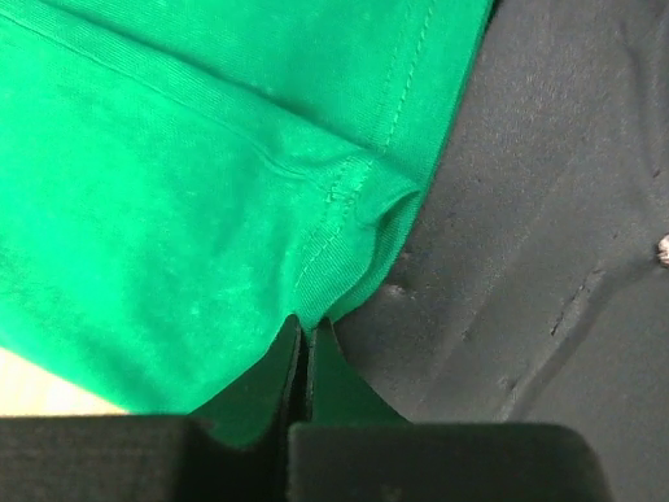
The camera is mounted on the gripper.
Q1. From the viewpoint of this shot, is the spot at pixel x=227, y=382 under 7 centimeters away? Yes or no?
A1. no

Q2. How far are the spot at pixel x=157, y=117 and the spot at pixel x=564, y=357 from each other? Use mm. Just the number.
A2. 140

